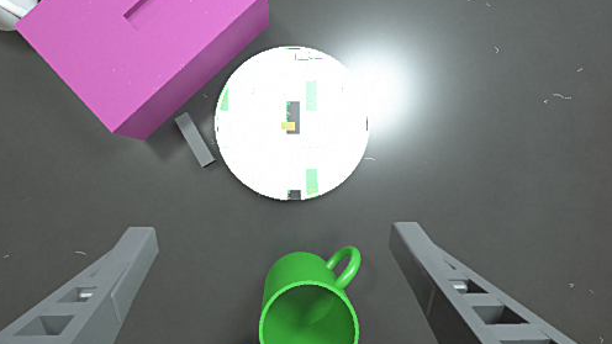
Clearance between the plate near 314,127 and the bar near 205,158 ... 0.4in
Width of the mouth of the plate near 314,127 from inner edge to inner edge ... 6.9in
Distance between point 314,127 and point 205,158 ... 5.2in
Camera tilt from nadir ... 5 degrees
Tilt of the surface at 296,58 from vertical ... 60 degrees
